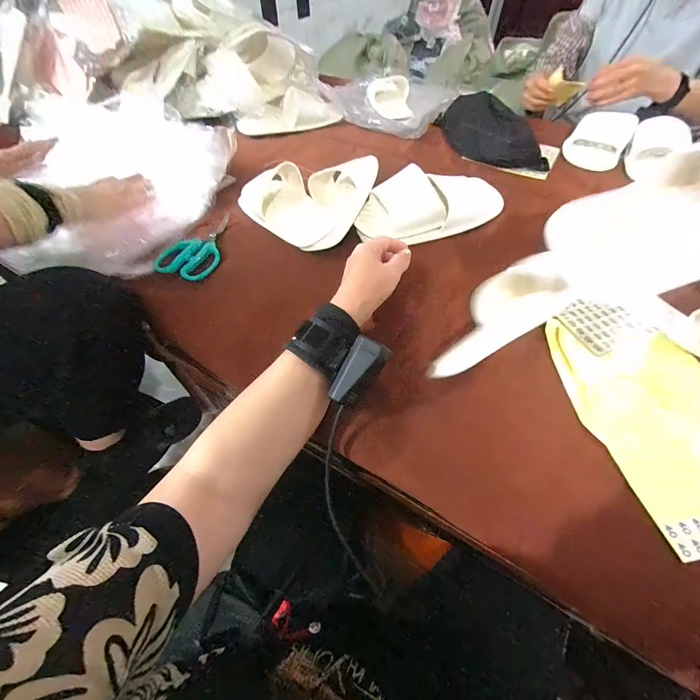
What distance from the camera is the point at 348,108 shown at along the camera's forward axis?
2.559ft

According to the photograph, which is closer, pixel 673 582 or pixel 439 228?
pixel 673 582

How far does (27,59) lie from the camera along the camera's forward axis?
2.264 feet

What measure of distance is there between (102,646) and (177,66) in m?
1.01

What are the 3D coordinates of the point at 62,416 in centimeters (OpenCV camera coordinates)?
(-46.1, 10.7, 51.3)

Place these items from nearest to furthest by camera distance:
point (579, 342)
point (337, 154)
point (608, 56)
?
point (579, 342), point (337, 154), point (608, 56)

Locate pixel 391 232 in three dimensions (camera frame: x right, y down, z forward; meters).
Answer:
(0.060, -0.173, 0.471)

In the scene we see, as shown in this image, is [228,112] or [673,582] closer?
[673,582]

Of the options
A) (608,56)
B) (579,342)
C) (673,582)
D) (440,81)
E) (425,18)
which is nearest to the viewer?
(673,582)

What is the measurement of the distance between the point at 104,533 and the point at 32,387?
359mm

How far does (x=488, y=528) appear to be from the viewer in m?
0.33

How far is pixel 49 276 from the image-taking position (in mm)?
360

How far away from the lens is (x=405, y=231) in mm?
480

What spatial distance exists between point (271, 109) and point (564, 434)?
865 millimetres

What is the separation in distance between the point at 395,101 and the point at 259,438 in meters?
0.94

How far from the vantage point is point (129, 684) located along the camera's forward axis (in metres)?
0.20

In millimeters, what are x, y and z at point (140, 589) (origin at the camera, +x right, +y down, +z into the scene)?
(-127, 145, 195)

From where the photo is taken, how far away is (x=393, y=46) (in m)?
1.67

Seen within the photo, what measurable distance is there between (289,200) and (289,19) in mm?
1758

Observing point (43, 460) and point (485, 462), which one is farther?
point (43, 460)

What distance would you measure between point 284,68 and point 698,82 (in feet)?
3.23

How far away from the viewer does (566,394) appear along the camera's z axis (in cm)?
35.6

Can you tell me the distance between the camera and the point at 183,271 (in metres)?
0.46
